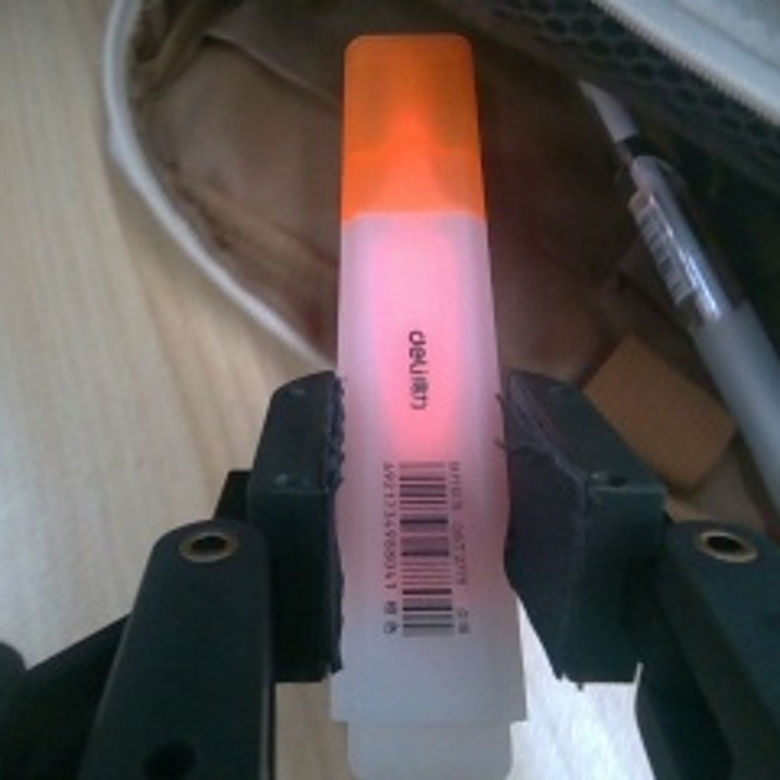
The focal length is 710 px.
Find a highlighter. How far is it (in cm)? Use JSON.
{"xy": [430, 677], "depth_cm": 7.4}
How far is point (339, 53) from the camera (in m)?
0.164
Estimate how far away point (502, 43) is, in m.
0.167
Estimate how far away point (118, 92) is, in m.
0.150
